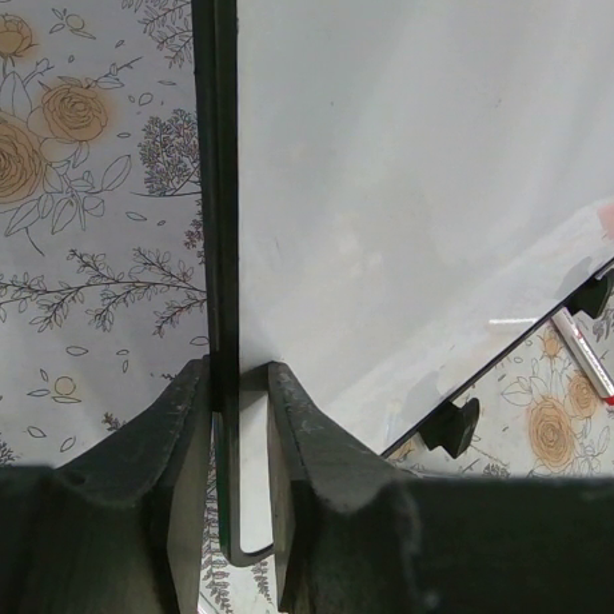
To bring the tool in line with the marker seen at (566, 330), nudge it right.
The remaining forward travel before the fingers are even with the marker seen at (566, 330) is 0.13 m.
